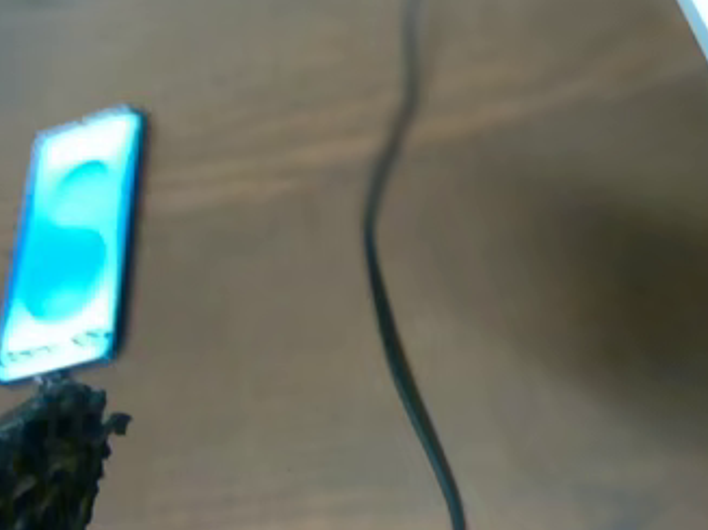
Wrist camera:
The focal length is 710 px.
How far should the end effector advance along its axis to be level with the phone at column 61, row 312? Approx. 8.9 inches.
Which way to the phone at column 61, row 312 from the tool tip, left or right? Left.
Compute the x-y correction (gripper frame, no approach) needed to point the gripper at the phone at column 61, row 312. Left by 7.5 inches / down by 5.9 inches.
